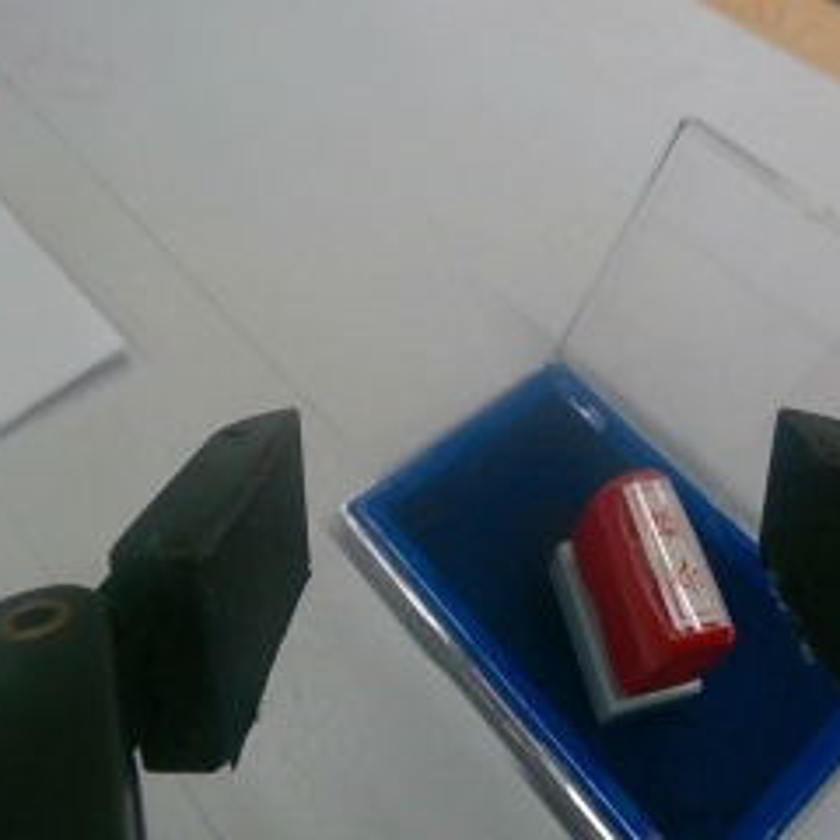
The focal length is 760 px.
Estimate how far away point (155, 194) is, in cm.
30.0
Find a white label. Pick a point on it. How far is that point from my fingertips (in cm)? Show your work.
Where the fingertips would meet: at (527, 463), depth ≈ 11.2 cm
White label: at (673, 551), depth ≈ 16.0 cm
Ahead = object depth - fingertip depth = 16.0 - 11.2 = 4.8 cm
Right of the fingertips ≈ 3.4 cm
Down from the fingertips ≈ 2.1 cm
Straight-line distance = √(ahead² + right² + down²) = √(4.8² + 3.4² + 2.1²) = 6.2 cm
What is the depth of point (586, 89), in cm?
34.8
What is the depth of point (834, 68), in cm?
39.7
